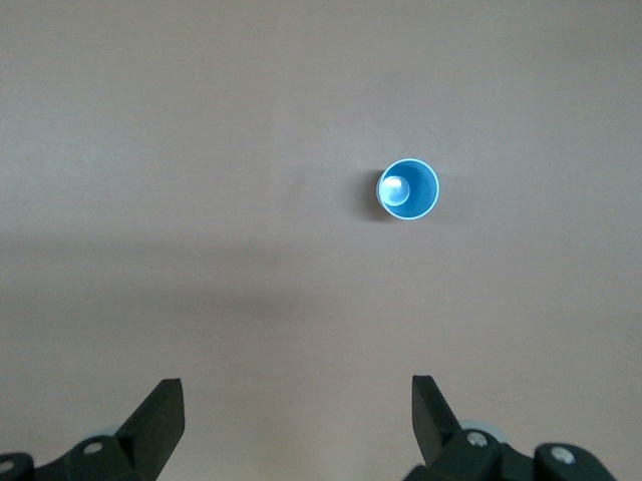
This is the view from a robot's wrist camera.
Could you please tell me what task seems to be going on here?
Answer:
The gripper seems to be positioned to reach for the object on the surface, though it isn't holding it yet.
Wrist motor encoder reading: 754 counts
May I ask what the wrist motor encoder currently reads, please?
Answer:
754 counts
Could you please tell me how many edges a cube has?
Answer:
A cube has twelve edges.
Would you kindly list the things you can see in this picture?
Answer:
A blue cup, black gripper fingers, a plain greyish surface
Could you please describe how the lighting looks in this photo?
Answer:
Soft and somewhat dim
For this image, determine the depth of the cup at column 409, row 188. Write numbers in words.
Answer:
sixty centimetres
